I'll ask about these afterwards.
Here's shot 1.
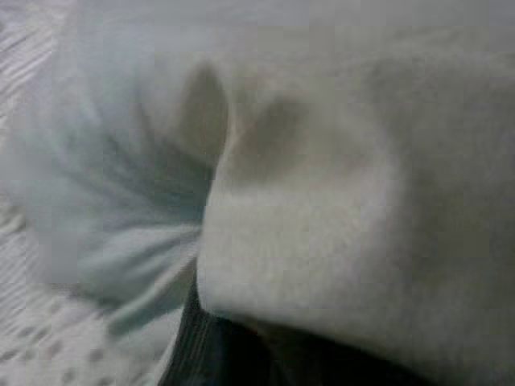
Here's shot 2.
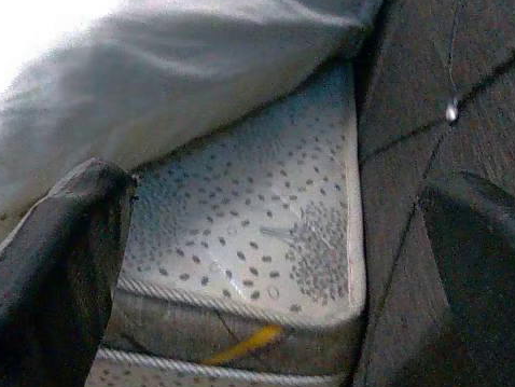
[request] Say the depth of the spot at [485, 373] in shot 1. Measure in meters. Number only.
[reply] 0.066
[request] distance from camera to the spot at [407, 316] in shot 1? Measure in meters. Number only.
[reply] 0.066
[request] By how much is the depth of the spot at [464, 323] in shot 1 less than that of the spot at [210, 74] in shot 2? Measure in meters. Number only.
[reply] 0.306
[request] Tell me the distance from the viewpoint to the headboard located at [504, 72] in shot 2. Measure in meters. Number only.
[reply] 0.235
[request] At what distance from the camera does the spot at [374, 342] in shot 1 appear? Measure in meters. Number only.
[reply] 0.063
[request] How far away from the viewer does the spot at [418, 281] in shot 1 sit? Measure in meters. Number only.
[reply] 0.069
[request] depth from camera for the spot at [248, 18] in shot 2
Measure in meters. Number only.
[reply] 0.396
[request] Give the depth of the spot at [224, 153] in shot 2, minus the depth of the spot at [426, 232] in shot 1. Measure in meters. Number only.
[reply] 0.391
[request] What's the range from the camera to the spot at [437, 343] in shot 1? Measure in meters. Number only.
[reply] 0.066
